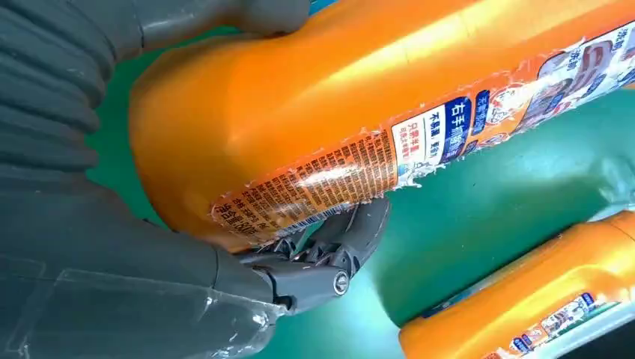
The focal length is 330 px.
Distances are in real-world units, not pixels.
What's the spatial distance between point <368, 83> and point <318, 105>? 16 mm
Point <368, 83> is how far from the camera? 93 mm
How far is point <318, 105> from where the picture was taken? 93 mm
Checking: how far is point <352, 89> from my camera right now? 93 mm
